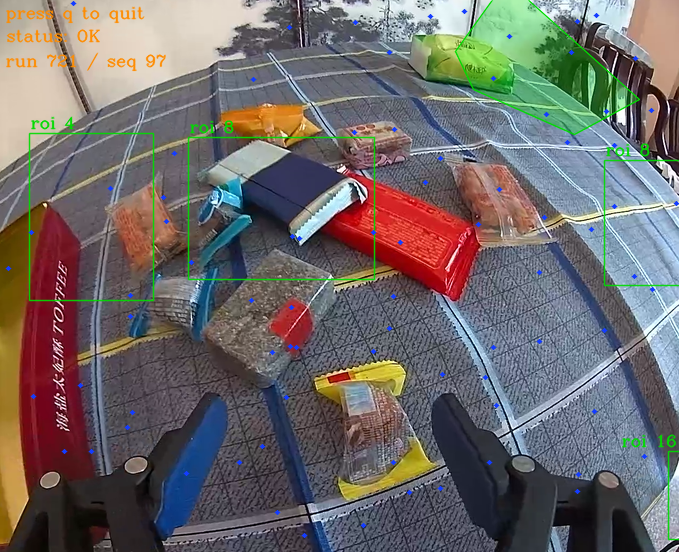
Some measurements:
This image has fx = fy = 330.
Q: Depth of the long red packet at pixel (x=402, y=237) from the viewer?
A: approximately 0.181 m
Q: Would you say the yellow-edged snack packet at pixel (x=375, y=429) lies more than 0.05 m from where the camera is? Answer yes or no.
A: yes
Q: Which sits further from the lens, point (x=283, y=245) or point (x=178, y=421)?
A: point (x=283, y=245)
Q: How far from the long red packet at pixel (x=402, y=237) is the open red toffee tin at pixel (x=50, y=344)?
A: approximately 0.206 m
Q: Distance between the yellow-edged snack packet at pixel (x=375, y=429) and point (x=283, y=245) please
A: approximately 0.121 m
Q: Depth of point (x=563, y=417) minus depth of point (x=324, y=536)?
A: approximately 0.026 m
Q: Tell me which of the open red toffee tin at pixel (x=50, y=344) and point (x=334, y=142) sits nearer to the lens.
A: the open red toffee tin at pixel (x=50, y=344)
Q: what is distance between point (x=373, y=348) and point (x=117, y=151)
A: approximately 0.346 m
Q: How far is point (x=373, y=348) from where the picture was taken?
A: approximately 0.154 m
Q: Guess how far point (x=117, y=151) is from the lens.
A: approximately 0.289 m
